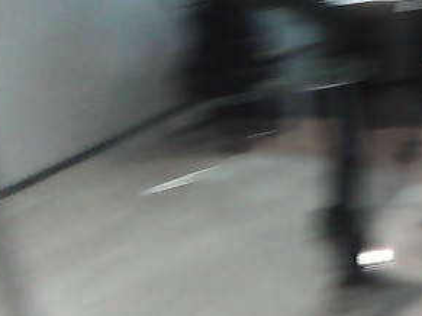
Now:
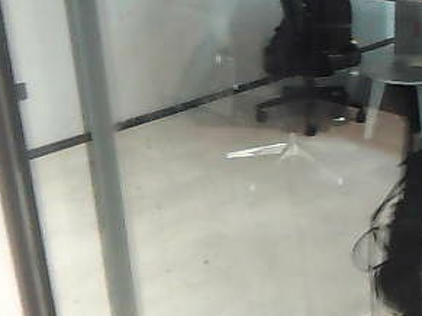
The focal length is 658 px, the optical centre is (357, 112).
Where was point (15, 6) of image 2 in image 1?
out of view
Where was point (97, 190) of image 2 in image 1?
out of view
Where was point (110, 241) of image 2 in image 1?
[12, 303]
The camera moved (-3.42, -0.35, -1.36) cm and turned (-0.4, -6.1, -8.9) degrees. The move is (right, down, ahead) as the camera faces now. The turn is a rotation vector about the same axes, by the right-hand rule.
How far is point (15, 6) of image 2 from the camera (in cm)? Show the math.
Same point in image 1: out of view, so can't triangulate
Depth by eye: about 62.7 cm
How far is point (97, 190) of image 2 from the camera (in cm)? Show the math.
Same point in image 1: out of view, so can't triangulate
Depth by eye: about 72.9 cm
